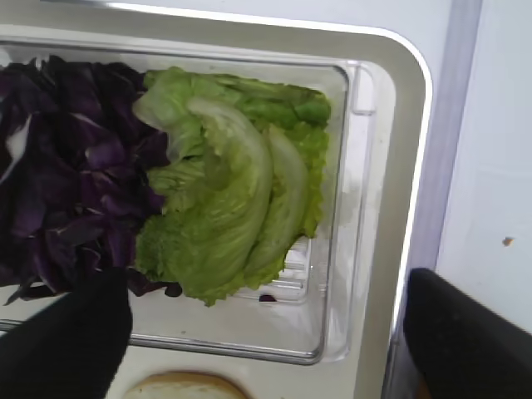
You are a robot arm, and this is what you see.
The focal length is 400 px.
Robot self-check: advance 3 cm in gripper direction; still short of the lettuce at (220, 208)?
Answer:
Yes
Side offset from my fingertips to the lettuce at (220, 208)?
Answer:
2.2 cm to the left
